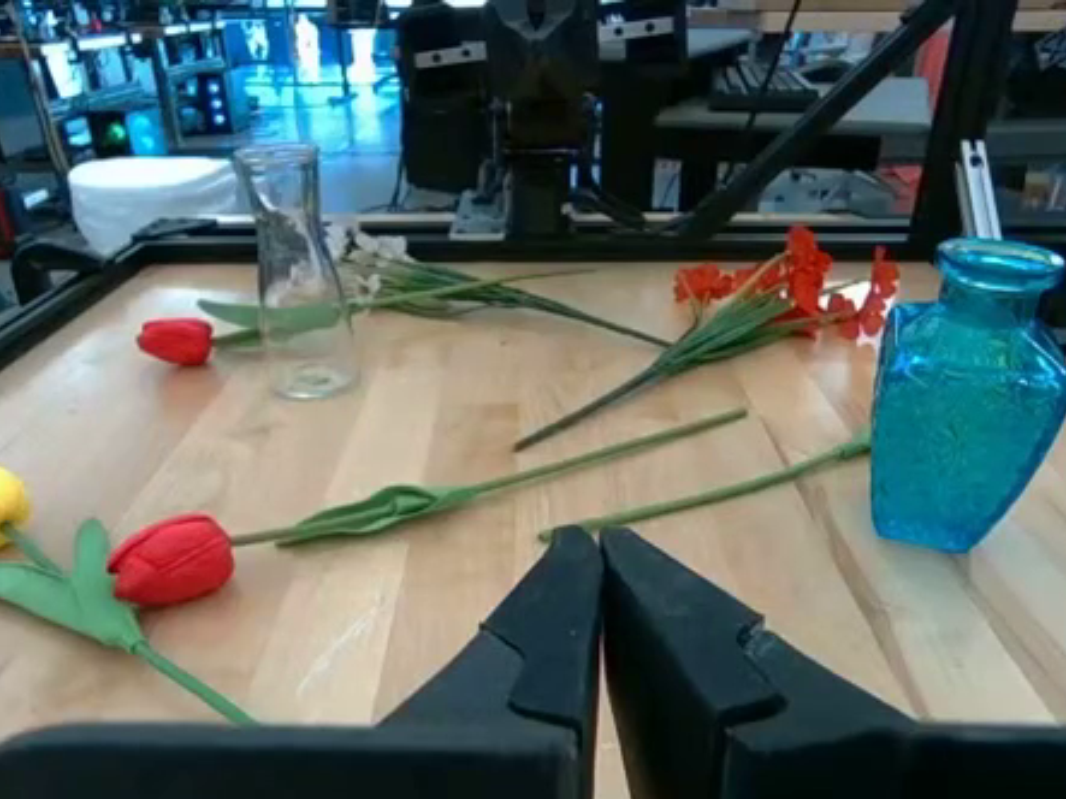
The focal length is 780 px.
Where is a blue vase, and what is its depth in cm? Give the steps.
Pixel: (975, 381)
Edges: (959, 552), (990, 241)
Size in the image = sqrt((990 - 959)^2 + (552 - 241)^2) = 313 px
Real size ≈ 13.5 cm
Depth = focal length * real size / size in the image = 780 * 13.5 / 313 = 33.6 cm
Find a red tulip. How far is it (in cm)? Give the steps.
Pixel: (174, 564)
Edges: (161, 523), (182, 600)
Size in the image = sqrt((182 - 161)^2 + (600 - 523)^2) = 80 px
Real size ≈ 3.2 cm
Depth = focal length * real size / size in the image = 780 * 3.2 / 80 = 31.2 cm
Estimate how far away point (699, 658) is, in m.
0.070
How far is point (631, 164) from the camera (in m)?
1.152
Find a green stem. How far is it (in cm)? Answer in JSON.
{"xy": [147, 653], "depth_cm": 28.7}
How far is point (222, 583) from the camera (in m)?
0.331
